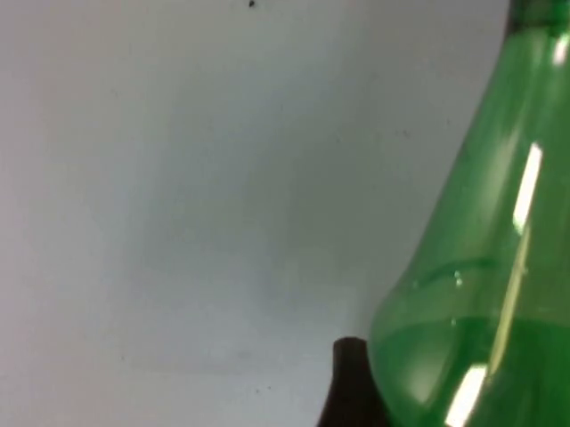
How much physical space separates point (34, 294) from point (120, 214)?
0.115 feet

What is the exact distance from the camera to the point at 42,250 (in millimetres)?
155

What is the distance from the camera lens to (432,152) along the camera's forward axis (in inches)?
5.81

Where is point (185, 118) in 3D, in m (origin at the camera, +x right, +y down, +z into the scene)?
(-0.027, -0.030, 0.147)

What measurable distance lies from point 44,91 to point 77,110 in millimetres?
10

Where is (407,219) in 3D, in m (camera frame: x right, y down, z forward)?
(0.034, -0.003, 0.151)

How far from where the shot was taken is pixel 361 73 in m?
0.144

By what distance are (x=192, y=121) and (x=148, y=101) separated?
1.3cm

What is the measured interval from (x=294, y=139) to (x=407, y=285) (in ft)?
0.172

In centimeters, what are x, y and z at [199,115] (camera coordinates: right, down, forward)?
(-2.3, -3.1, 14.7)

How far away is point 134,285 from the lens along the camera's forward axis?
0.157 m

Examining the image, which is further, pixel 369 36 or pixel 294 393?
pixel 294 393

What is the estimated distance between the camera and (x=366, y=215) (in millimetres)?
151

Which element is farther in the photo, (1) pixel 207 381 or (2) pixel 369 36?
(1) pixel 207 381

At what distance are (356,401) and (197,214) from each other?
0.268 ft

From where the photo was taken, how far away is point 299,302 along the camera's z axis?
0.516ft

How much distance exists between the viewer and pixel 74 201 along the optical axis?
15.2cm

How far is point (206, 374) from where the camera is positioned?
162 mm

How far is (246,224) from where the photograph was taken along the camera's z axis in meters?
0.153

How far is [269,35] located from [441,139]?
0.053 meters
